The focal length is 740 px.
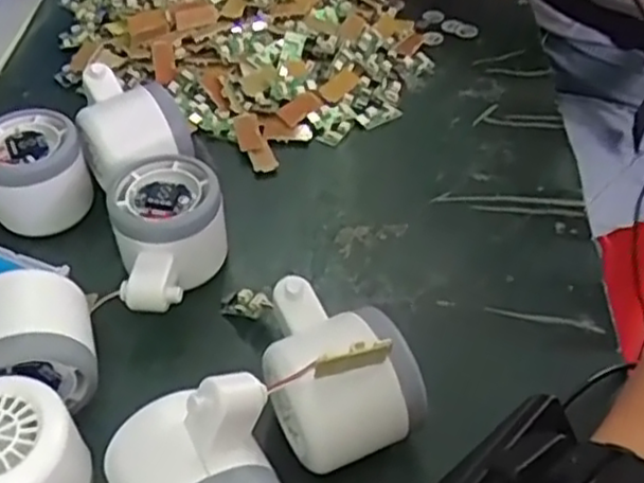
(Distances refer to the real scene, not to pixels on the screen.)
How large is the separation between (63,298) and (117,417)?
2.58 inches

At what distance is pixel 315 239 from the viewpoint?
426 mm

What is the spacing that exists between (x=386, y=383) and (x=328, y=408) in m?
0.025

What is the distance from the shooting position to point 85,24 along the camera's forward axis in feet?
1.874

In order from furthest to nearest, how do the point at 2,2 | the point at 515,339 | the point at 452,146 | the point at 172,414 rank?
the point at 2,2, the point at 452,146, the point at 515,339, the point at 172,414

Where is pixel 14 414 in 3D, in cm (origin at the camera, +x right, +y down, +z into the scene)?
(-12.4, 7.0, 29.0)

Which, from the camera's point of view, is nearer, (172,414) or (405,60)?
(172,414)

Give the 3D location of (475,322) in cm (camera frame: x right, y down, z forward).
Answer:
(7.9, 4.2, 38.9)

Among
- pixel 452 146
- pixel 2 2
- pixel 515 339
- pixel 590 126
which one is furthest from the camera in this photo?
pixel 590 126

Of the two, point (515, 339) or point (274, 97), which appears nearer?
point (515, 339)

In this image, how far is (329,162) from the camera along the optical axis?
473 millimetres

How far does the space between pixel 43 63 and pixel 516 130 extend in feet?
1.145

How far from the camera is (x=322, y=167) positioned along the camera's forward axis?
0.470 m

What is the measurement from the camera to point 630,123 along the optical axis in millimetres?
734

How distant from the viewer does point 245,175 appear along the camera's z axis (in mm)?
464

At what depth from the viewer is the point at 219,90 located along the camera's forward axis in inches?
19.72

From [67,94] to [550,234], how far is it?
0.343 m

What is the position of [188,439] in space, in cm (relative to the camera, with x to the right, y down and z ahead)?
(-5.0, 7.4, 27.5)

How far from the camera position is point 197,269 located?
38.4cm

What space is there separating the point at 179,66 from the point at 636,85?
0.460 m

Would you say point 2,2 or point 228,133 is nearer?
point 228,133

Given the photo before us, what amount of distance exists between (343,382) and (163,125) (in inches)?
7.93

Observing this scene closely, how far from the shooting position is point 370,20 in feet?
1.883
